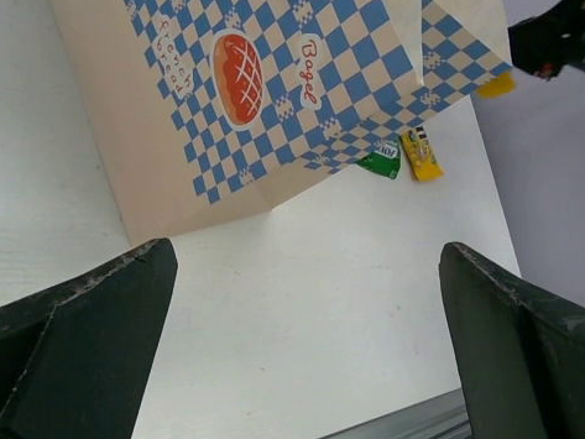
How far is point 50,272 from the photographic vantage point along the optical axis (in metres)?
0.352

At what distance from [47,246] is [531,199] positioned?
2.485 ft

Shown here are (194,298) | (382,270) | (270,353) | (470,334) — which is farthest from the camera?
(382,270)

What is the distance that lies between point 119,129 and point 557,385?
0.356m

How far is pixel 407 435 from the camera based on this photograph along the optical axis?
520mm

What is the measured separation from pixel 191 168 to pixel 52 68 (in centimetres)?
16.8

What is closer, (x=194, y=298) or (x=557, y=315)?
(x=557, y=315)

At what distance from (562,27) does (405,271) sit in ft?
1.074

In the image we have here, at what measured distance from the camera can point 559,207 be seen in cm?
78.7

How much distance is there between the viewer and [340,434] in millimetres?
467

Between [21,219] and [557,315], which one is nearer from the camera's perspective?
[557,315]

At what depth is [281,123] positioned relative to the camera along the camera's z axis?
0.260 metres

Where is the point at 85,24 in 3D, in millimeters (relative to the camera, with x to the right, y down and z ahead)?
(-158, -150, 373)

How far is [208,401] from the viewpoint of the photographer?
397 mm

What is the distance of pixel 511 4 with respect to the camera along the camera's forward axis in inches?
33.97

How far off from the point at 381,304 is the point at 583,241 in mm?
429

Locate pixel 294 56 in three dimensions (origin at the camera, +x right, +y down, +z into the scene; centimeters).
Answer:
(0.1, -8.3, 24.3)

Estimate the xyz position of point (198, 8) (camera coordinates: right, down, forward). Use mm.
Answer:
(-55, -124, 281)

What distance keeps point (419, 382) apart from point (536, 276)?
15.20 inches

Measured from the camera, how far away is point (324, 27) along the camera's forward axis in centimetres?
22.6

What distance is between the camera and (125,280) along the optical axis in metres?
0.118

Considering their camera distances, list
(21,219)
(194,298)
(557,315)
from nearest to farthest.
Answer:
(557,315)
(21,219)
(194,298)

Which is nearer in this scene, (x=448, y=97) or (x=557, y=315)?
(x=557, y=315)
